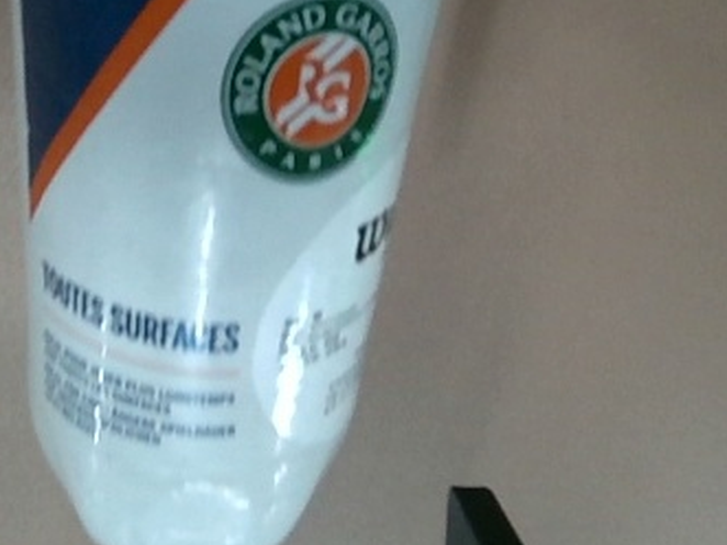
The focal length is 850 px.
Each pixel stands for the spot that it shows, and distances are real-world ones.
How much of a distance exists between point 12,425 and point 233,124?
0.540 feet

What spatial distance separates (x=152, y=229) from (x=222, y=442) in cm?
4.8

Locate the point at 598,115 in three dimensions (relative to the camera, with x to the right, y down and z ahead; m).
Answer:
(0.057, -0.039, 0.216)

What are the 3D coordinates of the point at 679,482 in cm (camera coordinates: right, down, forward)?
(10.5, 7.0, 30.7)

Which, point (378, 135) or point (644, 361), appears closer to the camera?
point (378, 135)

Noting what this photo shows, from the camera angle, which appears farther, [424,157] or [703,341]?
[703,341]

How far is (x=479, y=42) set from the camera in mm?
199

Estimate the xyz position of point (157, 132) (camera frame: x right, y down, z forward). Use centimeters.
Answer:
(-3.1, -2.1, 12.2)

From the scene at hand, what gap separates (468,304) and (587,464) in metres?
0.09

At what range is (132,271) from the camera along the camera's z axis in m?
0.14

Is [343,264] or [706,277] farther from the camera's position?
[706,277]

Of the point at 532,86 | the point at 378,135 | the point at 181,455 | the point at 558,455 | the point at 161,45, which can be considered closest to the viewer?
the point at 161,45

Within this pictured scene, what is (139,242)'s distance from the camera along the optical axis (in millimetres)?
134

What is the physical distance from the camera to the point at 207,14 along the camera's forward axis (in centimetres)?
11.2

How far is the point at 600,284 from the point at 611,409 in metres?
0.05

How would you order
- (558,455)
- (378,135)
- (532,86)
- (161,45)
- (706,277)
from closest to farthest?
(161,45)
(378,135)
(532,86)
(706,277)
(558,455)

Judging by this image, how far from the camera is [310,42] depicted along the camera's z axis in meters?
0.12

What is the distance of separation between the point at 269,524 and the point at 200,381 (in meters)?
0.05

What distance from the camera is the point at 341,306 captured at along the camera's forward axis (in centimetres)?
15.6

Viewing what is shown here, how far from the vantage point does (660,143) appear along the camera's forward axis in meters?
0.22

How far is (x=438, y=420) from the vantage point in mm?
272

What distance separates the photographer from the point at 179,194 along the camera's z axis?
128mm

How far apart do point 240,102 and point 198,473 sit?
0.08 m
